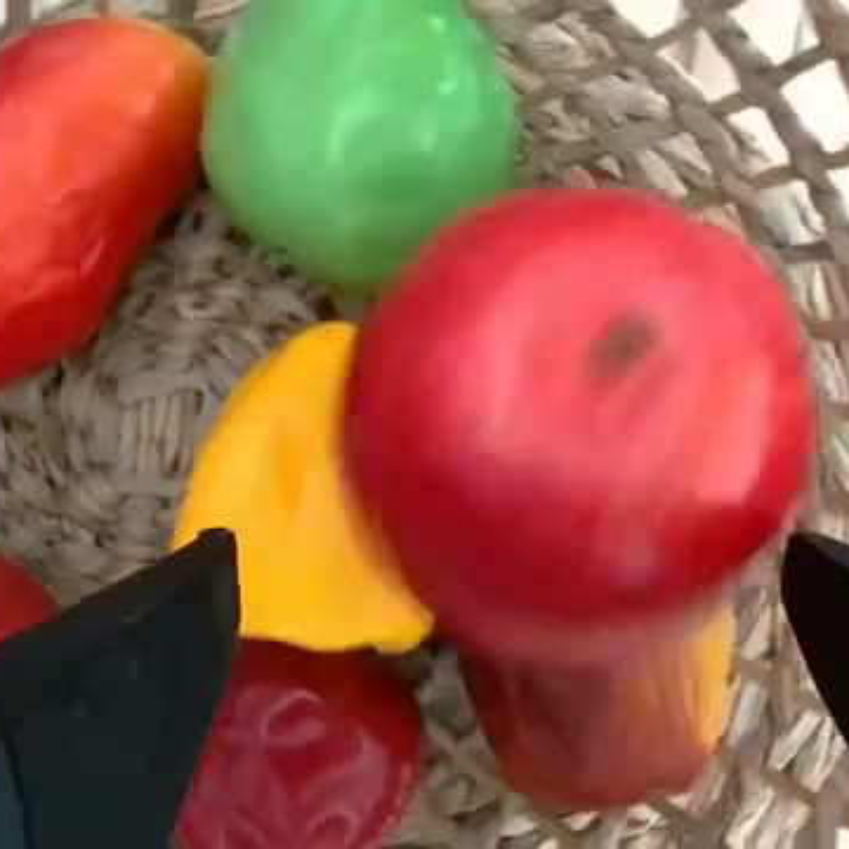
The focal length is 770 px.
For a loop over y counting up from 0 in top-left-origin pixel coordinates, which is reached first, the red-to-orange elongated fruit at pixel <29, 178> or the red apple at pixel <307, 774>? the red-to-orange elongated fruit
To keep a tool well away from the red fruit at pixel <581, 428>, on which side of the red apple should it wait, right or left in the image? left
To touch the red-to-orange elongated fruit at pixel <29, 178> and then the red apple, should the gripper travel to the left or right? right
Which half of the photo should I crop off to keep the red-to-orange elongated fruit at pixel <29, 178>, right or left? right
